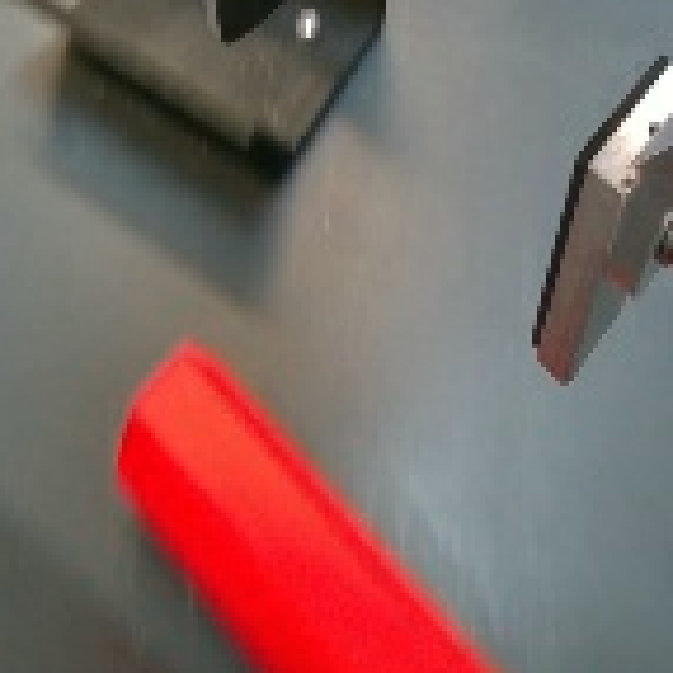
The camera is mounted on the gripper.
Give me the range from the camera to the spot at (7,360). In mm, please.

257 millimeters

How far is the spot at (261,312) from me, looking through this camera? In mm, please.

268 millimeters

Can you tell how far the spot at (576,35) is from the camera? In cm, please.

33.6 centimeters

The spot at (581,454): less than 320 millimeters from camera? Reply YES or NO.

YES

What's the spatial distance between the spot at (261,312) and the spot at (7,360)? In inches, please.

3.5 inches

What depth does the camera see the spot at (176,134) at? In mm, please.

302 millimeters

